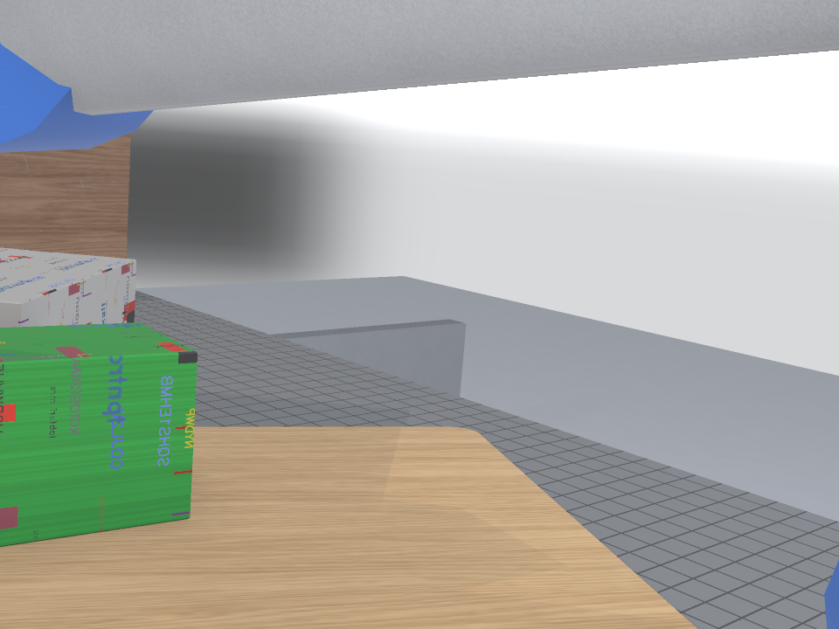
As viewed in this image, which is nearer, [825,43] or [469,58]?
[825,43]

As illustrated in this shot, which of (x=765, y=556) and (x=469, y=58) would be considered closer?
(x=469, y=58)

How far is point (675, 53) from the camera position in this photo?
192 mm

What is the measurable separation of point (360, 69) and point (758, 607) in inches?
12.66

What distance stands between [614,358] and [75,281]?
4.285 m

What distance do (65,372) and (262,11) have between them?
267 mm

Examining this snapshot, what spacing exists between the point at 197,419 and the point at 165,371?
18.9cm

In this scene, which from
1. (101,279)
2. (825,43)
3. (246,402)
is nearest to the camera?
(825,43)

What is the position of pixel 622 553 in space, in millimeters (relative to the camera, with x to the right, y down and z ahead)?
(93, 109, 501)

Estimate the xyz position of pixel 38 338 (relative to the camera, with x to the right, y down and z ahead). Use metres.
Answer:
(-0.168, 0.011, 0.484)

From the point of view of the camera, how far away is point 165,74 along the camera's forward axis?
257mm

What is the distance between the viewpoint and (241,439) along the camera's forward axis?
0.623m

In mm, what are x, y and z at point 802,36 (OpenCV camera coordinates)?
(62, -45, 177)

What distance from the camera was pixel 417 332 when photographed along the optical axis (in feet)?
9.016

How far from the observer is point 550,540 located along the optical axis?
50.7 cm

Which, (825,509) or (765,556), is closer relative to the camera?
(765,556)

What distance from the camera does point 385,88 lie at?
0.805 feet

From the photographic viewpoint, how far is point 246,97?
0.262 metres

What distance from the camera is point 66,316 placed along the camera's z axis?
57.8 centimetres

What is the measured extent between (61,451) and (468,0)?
1.060 ft

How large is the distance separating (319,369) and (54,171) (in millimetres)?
413

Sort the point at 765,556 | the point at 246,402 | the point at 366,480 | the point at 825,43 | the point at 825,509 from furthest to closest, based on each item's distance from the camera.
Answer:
the point at 825,509 > the point at 246,402 > the point at 366,480 > the point at 765,556 > the point at 825,43

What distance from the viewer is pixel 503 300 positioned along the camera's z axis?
6.142 meters
